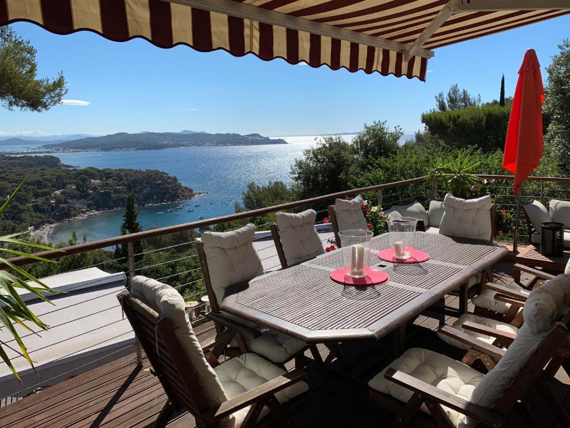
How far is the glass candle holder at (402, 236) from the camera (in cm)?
339.3
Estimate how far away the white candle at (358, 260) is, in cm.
272.1
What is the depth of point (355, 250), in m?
2.74
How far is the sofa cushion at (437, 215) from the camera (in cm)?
562.1
